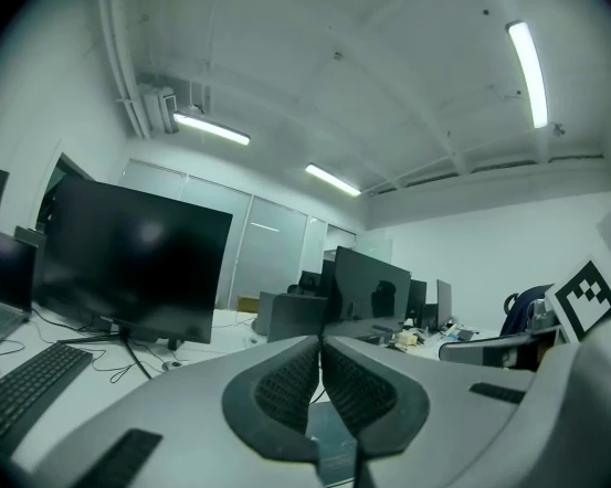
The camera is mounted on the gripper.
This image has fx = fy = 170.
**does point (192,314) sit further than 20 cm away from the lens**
yes

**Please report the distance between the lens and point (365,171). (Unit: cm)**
372.4 cm

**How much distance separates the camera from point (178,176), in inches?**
98.8 in

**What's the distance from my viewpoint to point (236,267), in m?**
2.931 m

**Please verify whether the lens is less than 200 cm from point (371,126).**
no

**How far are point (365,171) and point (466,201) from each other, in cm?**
232.0 cm

